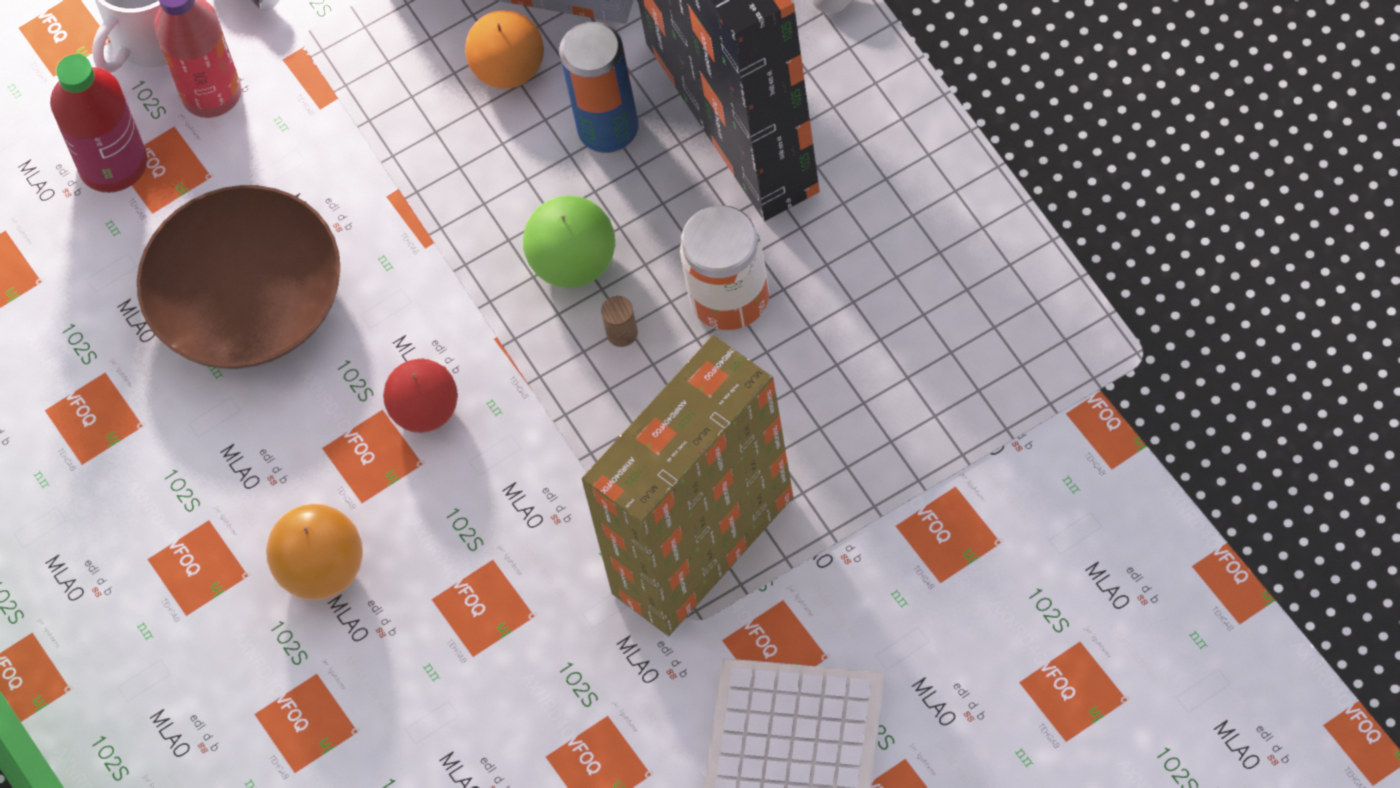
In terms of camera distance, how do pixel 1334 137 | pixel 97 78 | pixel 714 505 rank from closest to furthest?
pixel 714 505 → pixel 97 78 → pixel 1334 137

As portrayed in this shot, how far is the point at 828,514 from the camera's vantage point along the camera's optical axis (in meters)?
3.596

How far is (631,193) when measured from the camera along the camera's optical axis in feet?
12.299

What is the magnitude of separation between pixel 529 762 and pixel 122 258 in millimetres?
594

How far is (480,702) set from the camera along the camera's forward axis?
11.648 feet

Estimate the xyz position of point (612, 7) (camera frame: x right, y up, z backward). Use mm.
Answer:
(-75, 332, -3805)

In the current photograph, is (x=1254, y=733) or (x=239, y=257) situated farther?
(x=239, y=257)

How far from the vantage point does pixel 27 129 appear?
3.834 m

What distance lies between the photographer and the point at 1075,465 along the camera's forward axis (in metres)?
3.597

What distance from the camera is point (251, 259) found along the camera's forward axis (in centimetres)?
375.0

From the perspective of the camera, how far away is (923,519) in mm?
3588

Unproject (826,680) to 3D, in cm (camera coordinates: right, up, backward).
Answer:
(10.0, -22.7, -351.3)

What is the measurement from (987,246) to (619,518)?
1.557 feet

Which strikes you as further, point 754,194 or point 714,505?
point 754,194

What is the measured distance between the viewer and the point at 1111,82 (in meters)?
4.834

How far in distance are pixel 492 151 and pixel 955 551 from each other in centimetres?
54.9

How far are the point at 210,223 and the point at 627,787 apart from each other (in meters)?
0.628
